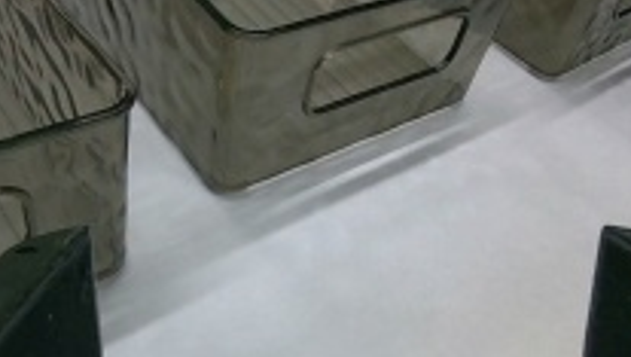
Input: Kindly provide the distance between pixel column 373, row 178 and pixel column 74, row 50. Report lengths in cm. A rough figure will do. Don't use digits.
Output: Fourteen centimetres.
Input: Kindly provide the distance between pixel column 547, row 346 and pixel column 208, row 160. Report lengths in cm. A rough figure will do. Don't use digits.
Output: Fifteen centimetres.
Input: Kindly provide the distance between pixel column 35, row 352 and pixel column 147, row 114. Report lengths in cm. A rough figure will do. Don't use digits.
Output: Twenty-two centimetres.
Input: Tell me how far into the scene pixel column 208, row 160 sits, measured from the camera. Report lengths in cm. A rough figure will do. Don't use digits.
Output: Twenty-six centimetres.
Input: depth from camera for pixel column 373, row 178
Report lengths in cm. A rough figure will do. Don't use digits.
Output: Twenty-nine centimetres.
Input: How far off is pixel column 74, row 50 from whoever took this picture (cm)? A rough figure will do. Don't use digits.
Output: Twenty centimetres.
